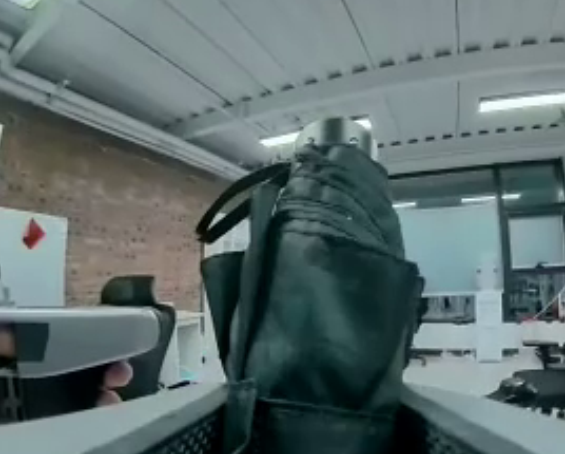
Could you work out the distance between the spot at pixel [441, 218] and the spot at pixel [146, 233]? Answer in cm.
around 393 cm
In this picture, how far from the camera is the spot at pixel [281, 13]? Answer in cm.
around 205 cm
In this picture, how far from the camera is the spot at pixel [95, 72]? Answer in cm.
around 268 cm
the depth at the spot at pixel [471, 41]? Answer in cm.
around 210 cm
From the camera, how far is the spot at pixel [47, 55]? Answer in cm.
around 233 cm
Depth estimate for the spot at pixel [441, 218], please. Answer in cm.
around 429 cm
